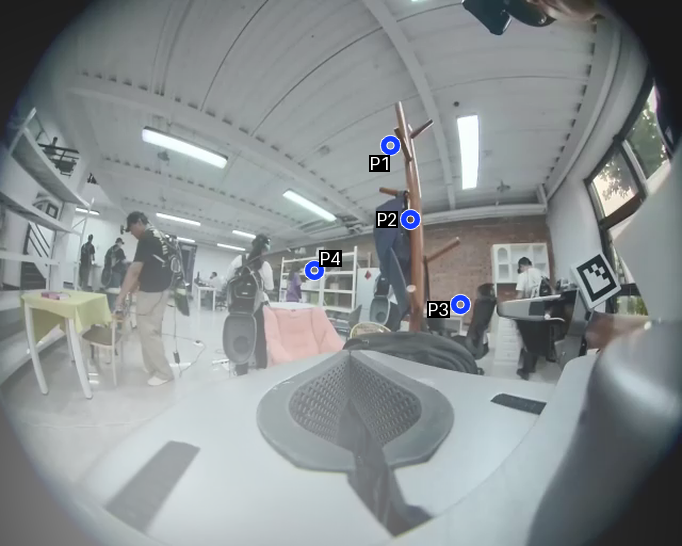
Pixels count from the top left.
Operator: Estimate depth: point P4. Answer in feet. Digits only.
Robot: 15
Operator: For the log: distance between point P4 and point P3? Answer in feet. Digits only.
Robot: 12
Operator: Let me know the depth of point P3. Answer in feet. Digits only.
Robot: 9
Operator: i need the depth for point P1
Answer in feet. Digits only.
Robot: 6
